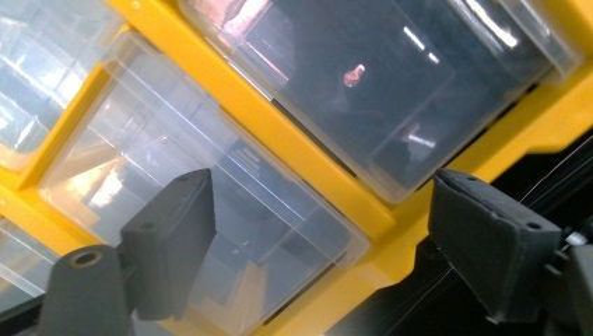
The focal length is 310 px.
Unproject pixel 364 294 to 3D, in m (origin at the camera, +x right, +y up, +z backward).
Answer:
(0.028, -0.052, -0.124)

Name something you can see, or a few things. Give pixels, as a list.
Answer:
- clear drawer (269,223)

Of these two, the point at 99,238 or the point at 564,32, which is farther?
the point at 99,238

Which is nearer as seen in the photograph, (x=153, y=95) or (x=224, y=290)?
(x=153, y=95)

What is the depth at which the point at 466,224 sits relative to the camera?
76 mm

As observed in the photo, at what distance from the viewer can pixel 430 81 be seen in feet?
0.364

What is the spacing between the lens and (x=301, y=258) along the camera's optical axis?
128 mm

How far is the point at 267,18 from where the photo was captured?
0.347 ft

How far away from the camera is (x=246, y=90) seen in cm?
10.4

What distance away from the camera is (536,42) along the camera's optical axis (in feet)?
0.320

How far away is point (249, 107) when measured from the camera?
10.6 cm

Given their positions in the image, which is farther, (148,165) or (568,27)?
(148,165)

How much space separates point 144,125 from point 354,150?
8.2 cm

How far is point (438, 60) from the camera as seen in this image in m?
0.109

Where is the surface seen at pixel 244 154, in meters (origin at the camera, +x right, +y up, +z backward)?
(-0.019, 0.005, -0.111)

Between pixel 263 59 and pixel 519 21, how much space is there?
0.085 metres

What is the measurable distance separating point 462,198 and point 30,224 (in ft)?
0.508

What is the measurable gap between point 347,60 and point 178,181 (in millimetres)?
71
